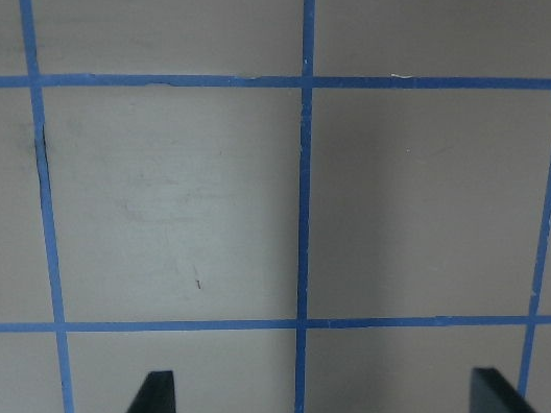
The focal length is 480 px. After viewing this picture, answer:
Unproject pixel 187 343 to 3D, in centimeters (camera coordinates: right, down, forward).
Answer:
(-8.9, 13.9, 49.2)

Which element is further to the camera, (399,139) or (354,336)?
(354,336)

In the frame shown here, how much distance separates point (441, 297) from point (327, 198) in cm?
15.9

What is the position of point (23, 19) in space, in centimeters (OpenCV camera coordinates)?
(-21.5, -16.0, 41.4)

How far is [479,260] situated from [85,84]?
409 mm

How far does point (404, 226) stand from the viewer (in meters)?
0.47

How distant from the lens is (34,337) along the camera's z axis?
485mm

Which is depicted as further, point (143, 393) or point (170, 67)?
point (170, 67)

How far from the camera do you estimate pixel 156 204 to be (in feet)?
1.50

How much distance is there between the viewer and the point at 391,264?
47.8 cm

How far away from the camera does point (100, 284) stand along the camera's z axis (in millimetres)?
474

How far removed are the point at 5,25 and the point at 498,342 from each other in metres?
0.56

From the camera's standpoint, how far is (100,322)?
0.48 metres

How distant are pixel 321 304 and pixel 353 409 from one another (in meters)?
0.13

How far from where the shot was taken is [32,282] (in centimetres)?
47.2

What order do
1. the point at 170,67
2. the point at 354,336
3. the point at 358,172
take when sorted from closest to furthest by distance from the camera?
1. the point at 170,67
2. the point at 358,172
3. the point at 354,336

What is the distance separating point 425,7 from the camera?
421mm

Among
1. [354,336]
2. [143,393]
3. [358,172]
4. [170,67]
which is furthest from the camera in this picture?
[354,336]

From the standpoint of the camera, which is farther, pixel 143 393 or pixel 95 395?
pixel 95 395

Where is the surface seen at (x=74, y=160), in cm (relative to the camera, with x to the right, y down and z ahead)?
(-18.4, -4.3, 44.5)

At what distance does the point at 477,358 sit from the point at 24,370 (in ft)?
1.54

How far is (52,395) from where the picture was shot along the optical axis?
0.50 meters

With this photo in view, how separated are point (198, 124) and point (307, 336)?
0.780 ft
